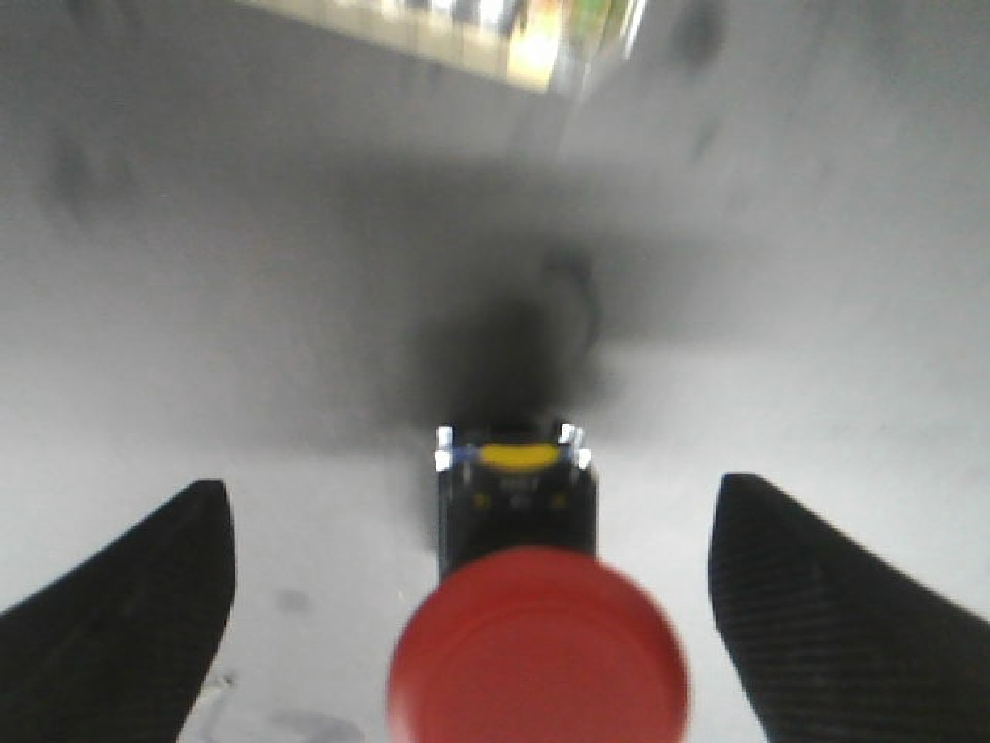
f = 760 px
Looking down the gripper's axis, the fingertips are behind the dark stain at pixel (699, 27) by 0.066 meters.
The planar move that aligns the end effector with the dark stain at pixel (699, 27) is 0.046 meters right and 0.074 meters up.
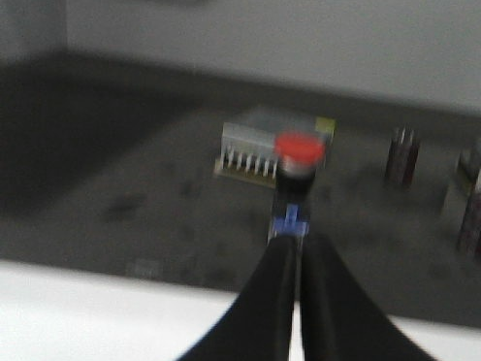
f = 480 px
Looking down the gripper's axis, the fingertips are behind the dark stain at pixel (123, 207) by 0.242 meters.
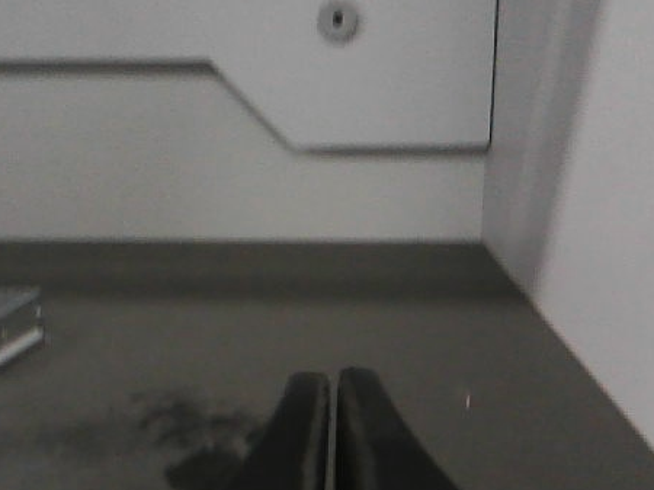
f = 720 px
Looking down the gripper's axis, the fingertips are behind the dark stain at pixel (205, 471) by 0.226 meters.
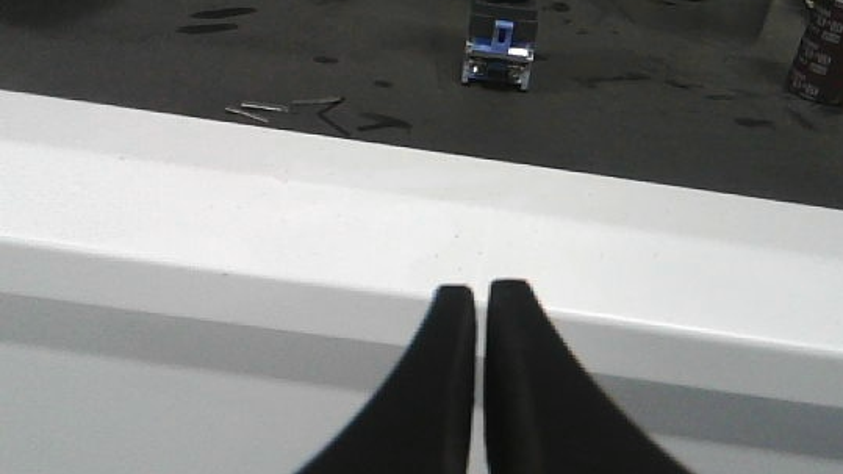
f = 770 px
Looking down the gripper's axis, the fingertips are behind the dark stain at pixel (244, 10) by 0.279 meters.
